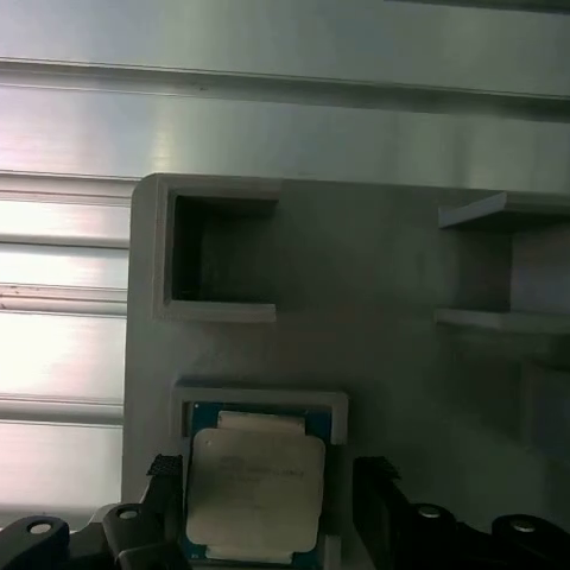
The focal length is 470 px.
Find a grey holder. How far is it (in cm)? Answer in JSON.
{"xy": [534, 255], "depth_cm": 15.3}
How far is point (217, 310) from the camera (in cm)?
12.6
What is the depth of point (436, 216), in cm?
16.5
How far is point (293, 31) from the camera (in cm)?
16.9
